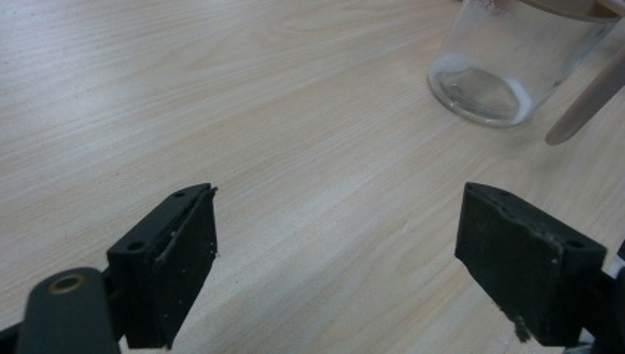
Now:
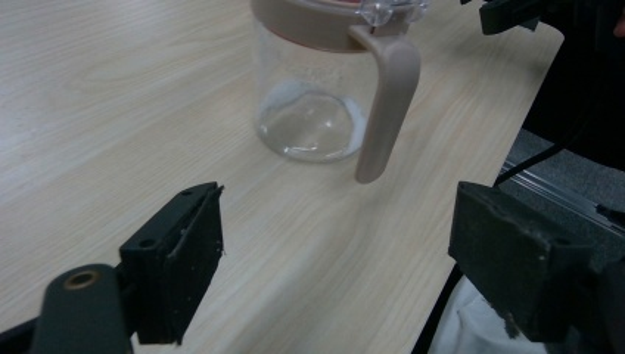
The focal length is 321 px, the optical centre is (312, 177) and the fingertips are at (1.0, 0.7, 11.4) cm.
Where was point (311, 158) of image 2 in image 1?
[482, 122]
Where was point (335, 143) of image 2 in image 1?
[506, 111]
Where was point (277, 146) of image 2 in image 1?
[452, 106]
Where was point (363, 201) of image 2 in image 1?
[534, 164]
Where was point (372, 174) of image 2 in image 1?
[560, 138]
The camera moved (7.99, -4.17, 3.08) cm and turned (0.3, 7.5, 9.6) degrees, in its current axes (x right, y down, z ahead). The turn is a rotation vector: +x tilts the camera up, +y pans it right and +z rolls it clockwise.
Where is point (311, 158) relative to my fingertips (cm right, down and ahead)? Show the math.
Match in image 1: (482, 122)
Lens distortion: small
Without the rotation = (482, 122) rotated by (-0.3, -7.5, -9.6) degrees = (421, 104)
Parallax in x = 421 - 311 = 110 px
Pixels from centre = 421 - 312 = 109 px
Depth = (focal length * move right - pixels from centre * move ahead) / parallax = (321 * 7.99 - 109 * 3.08) / 110 = (2564.79 - 335.72) / 110 = 2229.07 / 110 = 20.3 cm
Right of the camera = (x - centre x) * depth / focal length = (311 - 312) * 20.3 / 321 = -0.1 cm
Down from the camera = (y - centre y) * depth / focal length = (158 - 177) * 20.3 / 321 = -1.2 cm
Offset = (right, down, depth) - fingertips = (-0.1, -1.2, 20.3) - (1.0, 0.7, 11.4) = (-1.1, -1.9, 8.9) cm
Would the fingertips close on that exact spot? no
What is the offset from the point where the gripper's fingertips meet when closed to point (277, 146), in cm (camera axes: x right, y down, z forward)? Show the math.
Match in image 1: (452, 106)
Lens distortion: small
Without the rotation = (452, 106) rotated by (-0.3, -7.5, -9.6) degrees = (392, 93)
Parallax in x = 392 - 277 = 115 px
Pixels from centre = 392 - 312 = 80 px
Depth = (focal length * move right - pixels from centre * move ahead) / parallax = (321 * 7.99 - 80 * 3.08) / 115 = (2564.79 - 246.4) / 115 = 2318.39 / 115 = 20.2 cm
Right of the camera = (x - centre x) * depth / focal length = (277 - 312) * 20.2 / 321 = -2.2 cm
Down from the camera = (y - centre y) * depth / focal length = (146 - 177) * 20.2 / 321 = -2.0 cm
Offset = (right, down, depth) - fingertips = (-2.2, -2.0, 20.2) - (1.0, 0.7, 11.4) = (-3.2, -2.7, 8.8) cm
Would the fingertips close on that exact spot? no
